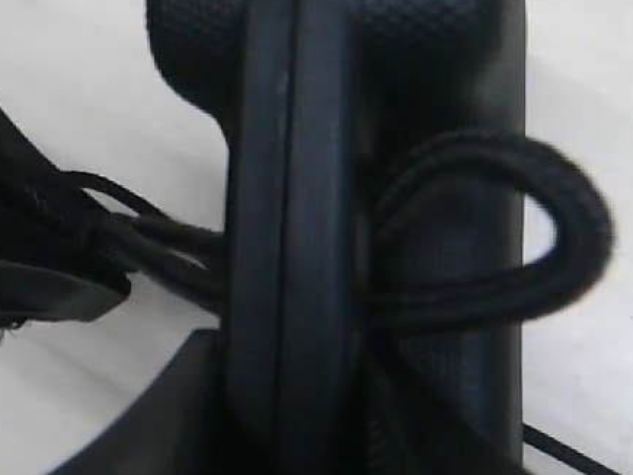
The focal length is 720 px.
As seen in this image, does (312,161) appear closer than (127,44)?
Yes

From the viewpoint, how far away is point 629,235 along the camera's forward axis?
0.277m

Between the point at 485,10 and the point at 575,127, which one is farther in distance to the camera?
the point at 575,127

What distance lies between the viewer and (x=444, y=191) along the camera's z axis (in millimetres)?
115

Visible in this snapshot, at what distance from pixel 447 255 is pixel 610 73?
19.9 centimetres

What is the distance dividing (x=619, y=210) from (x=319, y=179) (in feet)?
0.701

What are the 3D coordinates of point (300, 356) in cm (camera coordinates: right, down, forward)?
(-0.2, 1.6, 9.6)

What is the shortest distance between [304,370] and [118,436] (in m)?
0.026

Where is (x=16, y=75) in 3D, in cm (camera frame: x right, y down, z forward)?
(-13.7, -7.4, 32.0)

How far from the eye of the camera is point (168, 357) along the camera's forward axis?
0.300 meters

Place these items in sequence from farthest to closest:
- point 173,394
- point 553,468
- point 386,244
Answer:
point 553,468, point 386,244, point 173,394

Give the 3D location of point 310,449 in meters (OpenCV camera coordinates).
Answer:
(-0.001, 0.028, 0.095)

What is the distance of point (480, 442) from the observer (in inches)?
3.36

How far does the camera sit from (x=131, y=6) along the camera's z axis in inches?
12.37

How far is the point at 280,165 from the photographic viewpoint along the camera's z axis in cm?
9.7

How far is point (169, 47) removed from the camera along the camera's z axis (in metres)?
0.107

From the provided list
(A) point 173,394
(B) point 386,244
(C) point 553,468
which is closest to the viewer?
(A) point 173,394

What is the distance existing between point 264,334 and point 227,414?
0.47 inches

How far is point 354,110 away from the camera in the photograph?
0.098 metres

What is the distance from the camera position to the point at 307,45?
9.7cm

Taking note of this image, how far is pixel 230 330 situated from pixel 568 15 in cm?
23.9

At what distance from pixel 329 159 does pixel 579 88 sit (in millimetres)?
217
